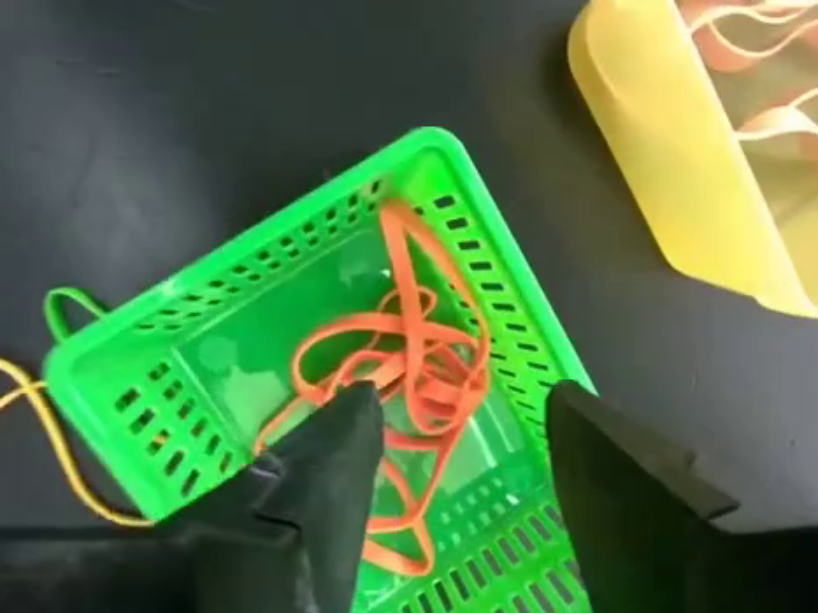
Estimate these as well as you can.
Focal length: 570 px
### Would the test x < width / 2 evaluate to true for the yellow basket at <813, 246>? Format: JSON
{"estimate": "no"}

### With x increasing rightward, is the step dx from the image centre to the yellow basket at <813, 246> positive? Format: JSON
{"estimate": "yes"}

